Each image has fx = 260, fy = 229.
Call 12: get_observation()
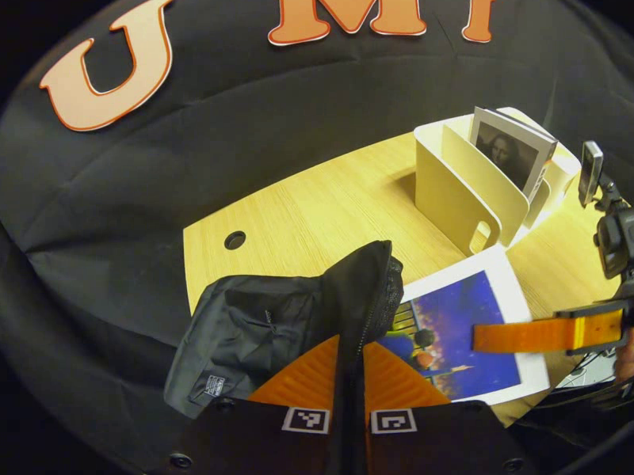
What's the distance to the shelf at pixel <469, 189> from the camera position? The depth is 32.1 centimetres.
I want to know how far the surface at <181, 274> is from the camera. That's 73.8 centimetres.
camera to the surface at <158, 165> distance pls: Around 46.8 centimetres.
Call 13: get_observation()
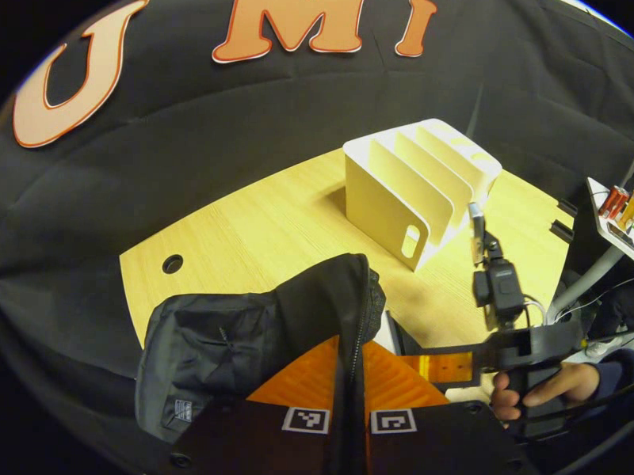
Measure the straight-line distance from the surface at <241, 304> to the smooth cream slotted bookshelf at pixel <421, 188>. Approximately 40.0 centimetres.
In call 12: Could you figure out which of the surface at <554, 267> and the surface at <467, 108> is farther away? The surface at <467, 108> is more distant.
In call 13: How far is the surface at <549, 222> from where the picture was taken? Approximately 54.0 centimetres.
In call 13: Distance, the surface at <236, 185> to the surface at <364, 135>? The distance is about 44.7 centimetres.
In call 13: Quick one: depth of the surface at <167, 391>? Depth: 25.2 centimetres.
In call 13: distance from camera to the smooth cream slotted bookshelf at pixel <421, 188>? Roughly 44.9 centimetres from the viewpoint.
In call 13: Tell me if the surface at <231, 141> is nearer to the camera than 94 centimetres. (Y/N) Y
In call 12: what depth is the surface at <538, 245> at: Looks like 38.3 centimetres.
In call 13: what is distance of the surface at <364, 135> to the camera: Around 76.9 centimetres.
